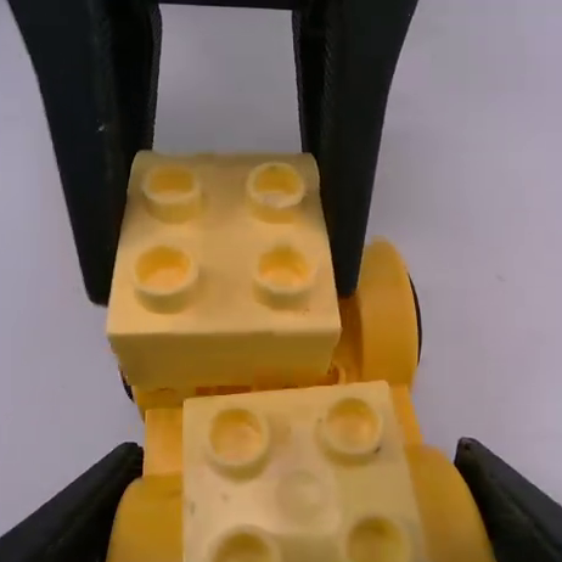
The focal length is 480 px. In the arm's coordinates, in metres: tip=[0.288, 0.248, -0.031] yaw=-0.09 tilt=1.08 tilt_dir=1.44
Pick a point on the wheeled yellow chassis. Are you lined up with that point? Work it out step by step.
Wheeled yellow chassis: pixel (448, 513)
Where the gripper would land if lowered straight down: (298, 468)
Gap right in the image ≈ 0.020 m
Gap up in the image ≈ -0.013 m
Image right, in the arm's axes = (cos(yaw), sin(yaw)) = (cos(-0.09), sin(-0.09)) = (0.996, -0.090)
Image up, in the arm's axes = (-sin(yaw), cos(yaw)) = (0.090, 0.996)
Move = gap right × image right + gap up × image up = 0.020 × (0.996, -0.090) + (-0.013) × (0.090, 0.996) = (0.019, -0.015) m
Target = tip + move = (0.288, 0.248) + (0.019, -0.015) = (0.307, 0.233) m
Length of the move = √(0.019² + (-0.015)²) = 0.024 m
Lined up (within 0.02 m)? 0.024 ≥ 0.02, so no
